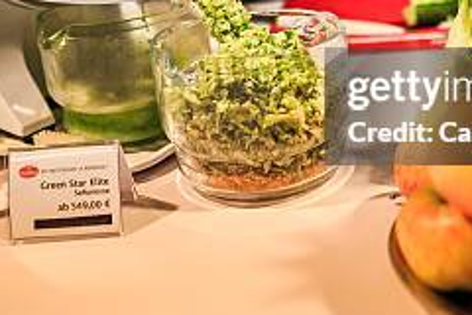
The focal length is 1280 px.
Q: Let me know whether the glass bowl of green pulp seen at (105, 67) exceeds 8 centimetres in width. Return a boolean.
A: true
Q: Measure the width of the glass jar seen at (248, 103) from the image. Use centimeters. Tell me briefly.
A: About 12.3 centimetres across.
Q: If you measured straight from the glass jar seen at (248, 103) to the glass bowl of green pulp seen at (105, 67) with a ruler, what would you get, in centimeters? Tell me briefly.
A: Straight line: 16.6 centimetres.
